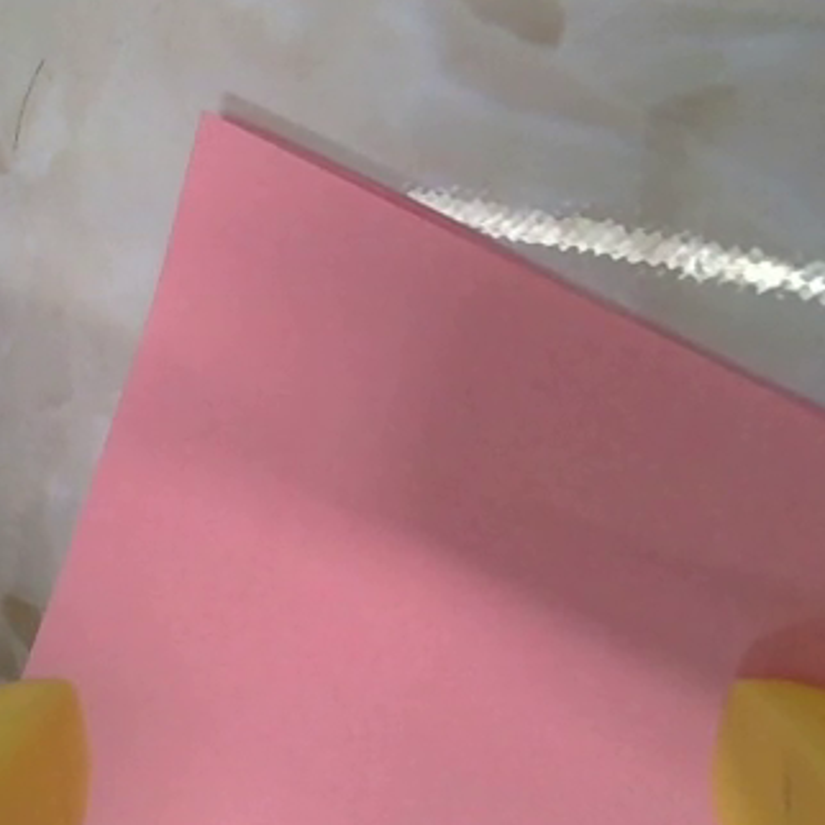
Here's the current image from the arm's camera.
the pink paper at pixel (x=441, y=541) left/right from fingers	Right 0.004 meters.
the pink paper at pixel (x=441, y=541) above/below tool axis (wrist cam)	Up 0.006 meters.
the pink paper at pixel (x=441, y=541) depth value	0.109 meters.
